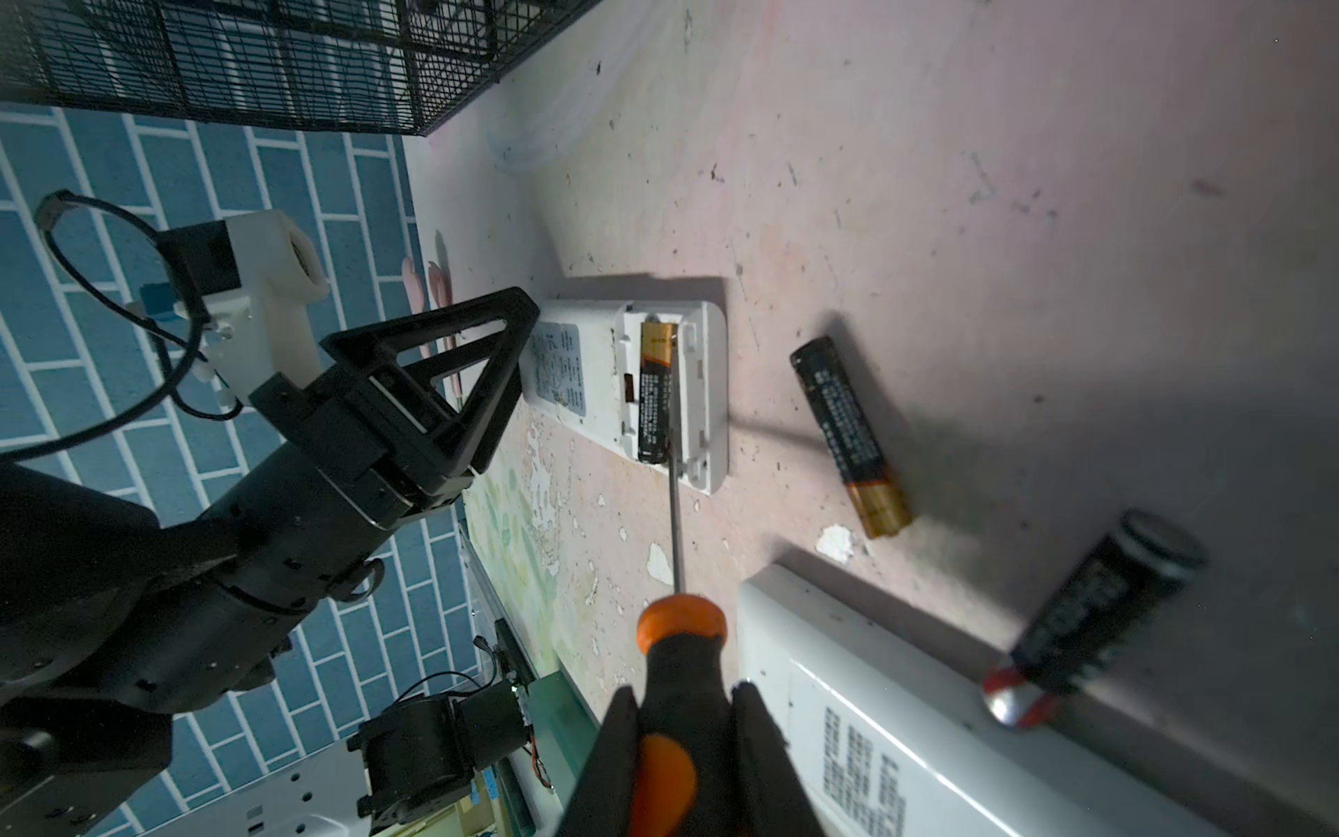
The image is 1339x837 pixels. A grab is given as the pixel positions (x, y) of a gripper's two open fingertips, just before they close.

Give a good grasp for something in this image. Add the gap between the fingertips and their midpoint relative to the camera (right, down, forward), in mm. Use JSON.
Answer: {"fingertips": [[811, 454], [920, 400]], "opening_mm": 32, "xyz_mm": [40, -2, 107]}

